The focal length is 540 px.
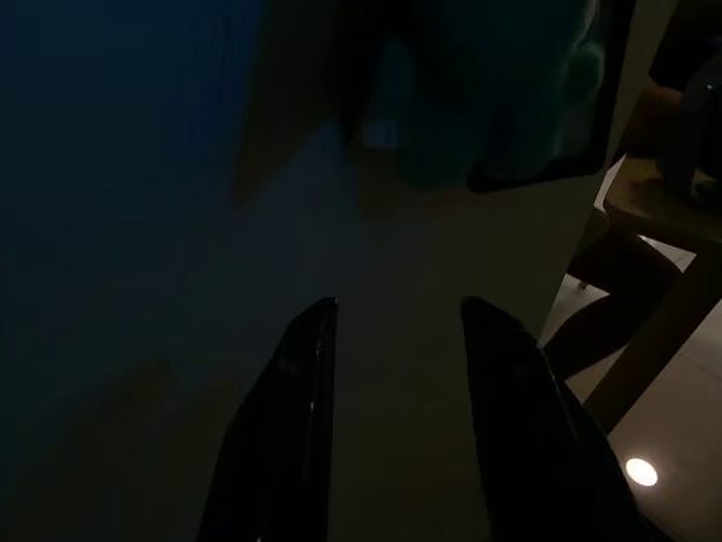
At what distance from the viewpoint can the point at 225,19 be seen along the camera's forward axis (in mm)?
126

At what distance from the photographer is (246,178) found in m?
0.151

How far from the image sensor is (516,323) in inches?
3.74

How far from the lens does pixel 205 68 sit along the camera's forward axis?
0.424 feet

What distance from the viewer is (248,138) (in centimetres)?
14.6

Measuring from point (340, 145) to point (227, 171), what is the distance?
0.128 ft

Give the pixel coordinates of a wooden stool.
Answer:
[679, 238]

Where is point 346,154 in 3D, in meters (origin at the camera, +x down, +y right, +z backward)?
(-0.037, -0.005, -0.169)

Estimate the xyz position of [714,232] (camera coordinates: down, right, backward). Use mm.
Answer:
(-30, 277, -415)

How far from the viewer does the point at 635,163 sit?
52.1 centimetres

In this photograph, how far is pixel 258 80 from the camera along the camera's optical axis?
139 millimetres

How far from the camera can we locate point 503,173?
175 millimetres
